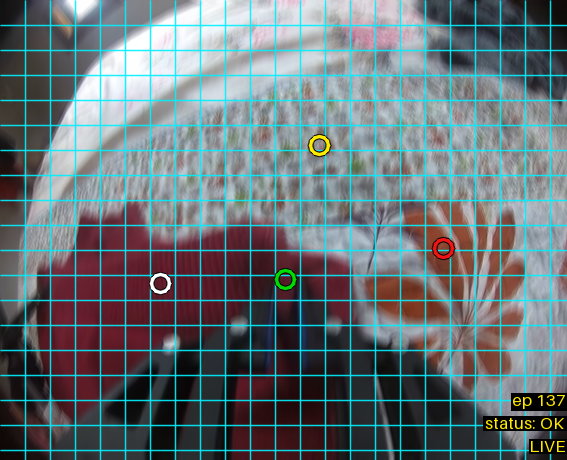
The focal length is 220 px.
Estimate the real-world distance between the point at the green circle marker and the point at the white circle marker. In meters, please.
0.111 metres
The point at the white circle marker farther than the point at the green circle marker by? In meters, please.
0.031 metres
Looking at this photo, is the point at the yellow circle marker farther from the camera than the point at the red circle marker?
yep
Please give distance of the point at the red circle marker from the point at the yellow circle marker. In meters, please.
0.128 metres
